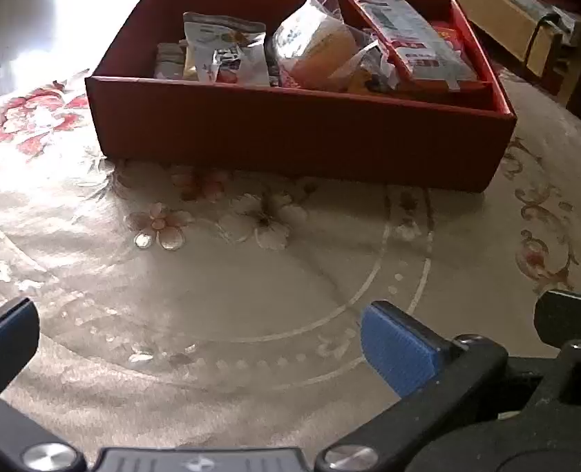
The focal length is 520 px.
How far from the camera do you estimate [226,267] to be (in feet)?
1.000

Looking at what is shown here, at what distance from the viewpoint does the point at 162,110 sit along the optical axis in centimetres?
31.9

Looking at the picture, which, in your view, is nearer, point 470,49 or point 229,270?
point 229,270

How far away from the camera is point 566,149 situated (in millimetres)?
406

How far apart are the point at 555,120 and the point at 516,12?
0.174m

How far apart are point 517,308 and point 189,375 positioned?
202mm

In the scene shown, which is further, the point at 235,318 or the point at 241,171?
the point at 241,171

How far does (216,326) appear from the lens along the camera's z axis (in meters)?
0.279

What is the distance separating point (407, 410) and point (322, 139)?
0.270 m

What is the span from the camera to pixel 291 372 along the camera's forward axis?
0.874 feet

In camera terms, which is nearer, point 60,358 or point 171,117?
point 60,358

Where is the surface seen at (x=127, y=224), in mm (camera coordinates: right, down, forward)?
(-104, -6, 318)

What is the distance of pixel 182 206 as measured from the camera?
0.332 meters

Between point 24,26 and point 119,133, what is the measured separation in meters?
1.002

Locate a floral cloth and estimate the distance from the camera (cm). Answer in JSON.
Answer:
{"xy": [195, 280], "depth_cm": 29.7}

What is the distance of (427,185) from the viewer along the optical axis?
0.359 metres

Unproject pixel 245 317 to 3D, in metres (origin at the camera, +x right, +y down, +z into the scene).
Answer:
(-0.024, 0.046, 0.285)

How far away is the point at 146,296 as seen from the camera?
28.6 cm

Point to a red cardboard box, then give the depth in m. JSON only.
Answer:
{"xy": [292, 135], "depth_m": 0.330}
